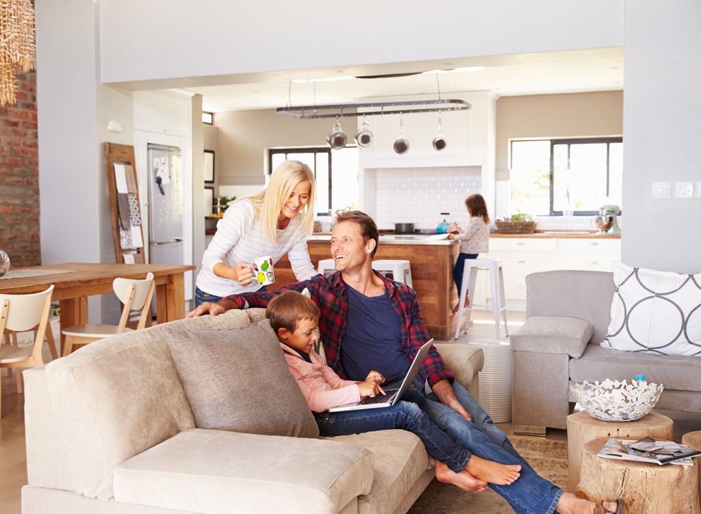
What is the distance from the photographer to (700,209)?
454cm

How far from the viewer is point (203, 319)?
8.21ft

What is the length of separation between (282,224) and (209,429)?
1.33 m

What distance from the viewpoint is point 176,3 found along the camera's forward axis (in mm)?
5938

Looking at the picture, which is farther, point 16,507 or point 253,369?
point 16,507

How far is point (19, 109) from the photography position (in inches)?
255

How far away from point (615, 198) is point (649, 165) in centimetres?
447

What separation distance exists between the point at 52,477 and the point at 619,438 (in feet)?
6.20

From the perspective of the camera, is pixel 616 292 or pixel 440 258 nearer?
pixel 616 292

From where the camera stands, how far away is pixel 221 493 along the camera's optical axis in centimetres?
177

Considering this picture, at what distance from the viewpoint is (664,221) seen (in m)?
4.61

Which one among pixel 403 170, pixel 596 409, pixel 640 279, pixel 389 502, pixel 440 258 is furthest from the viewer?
pixel 403 170

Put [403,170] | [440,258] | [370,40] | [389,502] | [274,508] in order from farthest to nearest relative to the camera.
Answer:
[403,170]
[440,258]
[370,40]
[389,502]
[274,508]

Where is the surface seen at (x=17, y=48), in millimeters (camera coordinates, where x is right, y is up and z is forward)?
(-1711, 1071, 3822)

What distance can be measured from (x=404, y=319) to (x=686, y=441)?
111cm

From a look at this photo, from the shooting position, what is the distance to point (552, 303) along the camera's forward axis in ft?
14.3

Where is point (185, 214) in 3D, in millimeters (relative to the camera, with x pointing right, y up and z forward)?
(-1812, 463, 8188)

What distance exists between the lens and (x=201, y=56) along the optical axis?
590cm

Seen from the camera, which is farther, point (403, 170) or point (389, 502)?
point (403, 170)

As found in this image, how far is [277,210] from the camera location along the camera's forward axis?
3.09m

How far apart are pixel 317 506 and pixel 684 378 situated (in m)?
2.49

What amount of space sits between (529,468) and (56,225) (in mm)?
5260

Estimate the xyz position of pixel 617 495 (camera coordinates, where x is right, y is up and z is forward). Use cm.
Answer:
(84, -75, 235)
